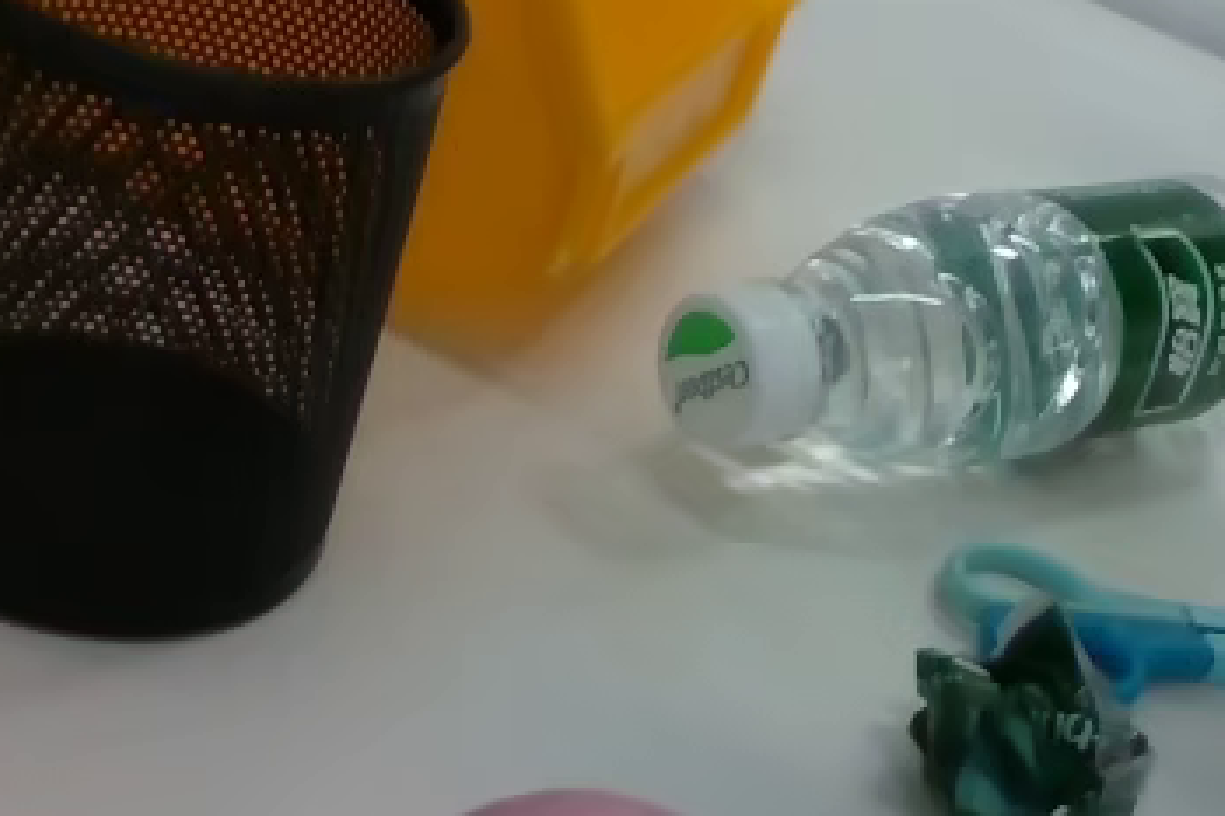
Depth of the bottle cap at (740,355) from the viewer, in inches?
16 inches
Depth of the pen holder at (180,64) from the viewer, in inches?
11 inches
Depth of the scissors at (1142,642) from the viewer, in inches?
17 inches
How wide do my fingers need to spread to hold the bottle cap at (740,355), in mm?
31 millimetres
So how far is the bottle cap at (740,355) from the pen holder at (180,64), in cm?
15 centimetres
